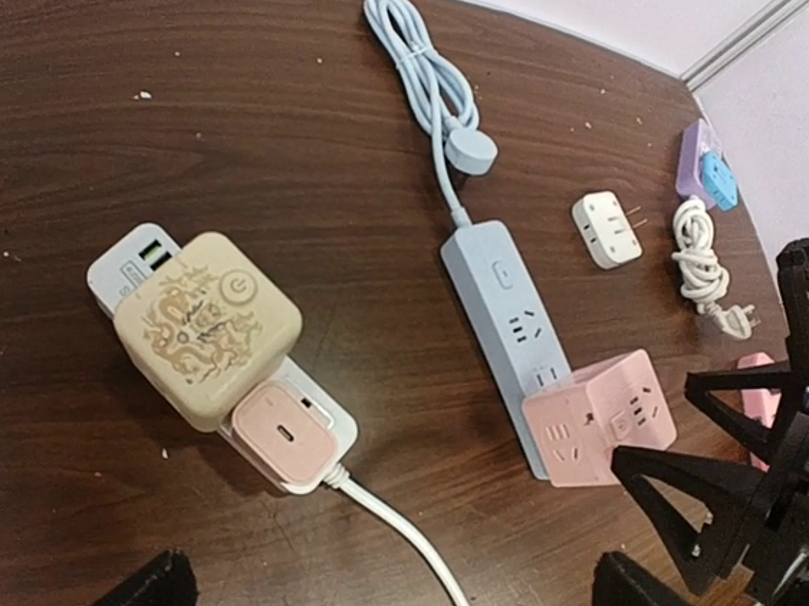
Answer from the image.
<question>To make 'the white adapter located at (601, 220) is ___ the camera than the beige cube adapter located at (209, 326)' false, which would you put in the blank, farther from or closer to?
(1) farther from
(2) closer to</question>
<answer>(2)</answer>
<question>If the beige cube adapter located at (209, 326) were pushed straight away from the white adapter located at (601, 220), which way would it move from the camera's view, right or left?
(1) left
(2) right</question>
<answer>(1)</answer>
<question>As the wrist camera sees it, which direction, left or right, takes the gripper away from contact with the beige cube adapter located at (209, 326)?
(1) right
(2) left</question>
<answer>(1)</answer>
<question>To get the white adapter located at (601, 220) farther from the gripper, should someone slide it left or right in the camera image?
(1) left
(2) right</question>
<answer>(2)</answer>
<question>If a torch held at the camera lights two identical objects, which ends up lit more weakly, the beige cube adapter located at (209, 326) or the white adapter located at (601, 220)?
(1) the beige cube adapter
(2) the white adapter</question>
<answer>(2)</answer>
<question>In standard image coordinates, where y grows downward, which of the white adapter located at (601, 220) or the beige cube adapter located at (209, 326) has the larger y value?
(1) the white adapter
(2) the beige cube adapter</question>
<answer>(2)</answer>
